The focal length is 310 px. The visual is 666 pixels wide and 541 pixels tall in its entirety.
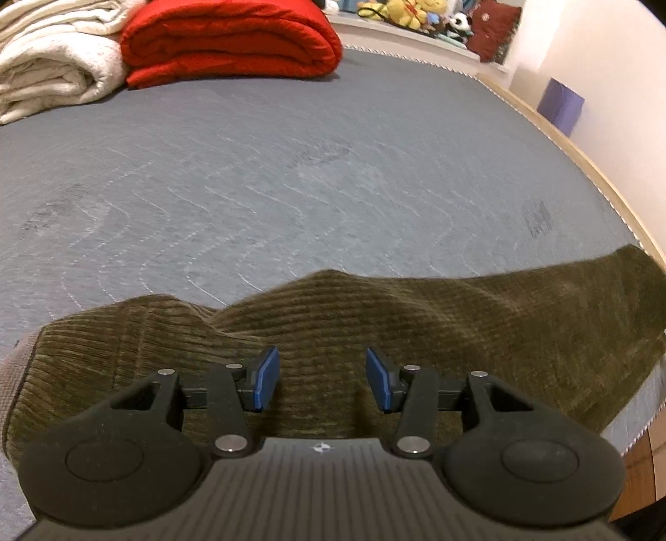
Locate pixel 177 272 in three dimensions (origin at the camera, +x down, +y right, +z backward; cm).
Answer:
(-0.6, -15.4, -30.4)

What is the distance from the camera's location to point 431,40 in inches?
42.47

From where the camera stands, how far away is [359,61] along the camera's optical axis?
97.6 centimetres

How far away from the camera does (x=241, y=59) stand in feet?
2.159

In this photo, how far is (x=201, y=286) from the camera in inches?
11.76

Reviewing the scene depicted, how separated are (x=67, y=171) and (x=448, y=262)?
2.123ft

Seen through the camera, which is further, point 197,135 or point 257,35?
point 257,35

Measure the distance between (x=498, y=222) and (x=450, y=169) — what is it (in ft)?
0.480

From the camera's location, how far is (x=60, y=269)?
0.277 m

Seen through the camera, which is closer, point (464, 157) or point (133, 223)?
point (133, 223)

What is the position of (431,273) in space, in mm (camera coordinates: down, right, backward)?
(-6, 133, -359)

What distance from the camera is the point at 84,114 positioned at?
1.753 feet

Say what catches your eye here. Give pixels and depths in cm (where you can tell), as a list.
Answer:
- white blanket [54, 62]
- folded red blanket [233, 40]: 59.7 cm
- grey quilted mattress [291, 178]: 43.3 cm

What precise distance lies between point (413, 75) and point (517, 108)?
1.695ft

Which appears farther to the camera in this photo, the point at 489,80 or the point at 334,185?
the point at 489,80

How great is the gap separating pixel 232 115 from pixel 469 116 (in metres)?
0.703

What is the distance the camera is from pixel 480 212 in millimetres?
461

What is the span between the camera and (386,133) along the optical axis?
1.906ft
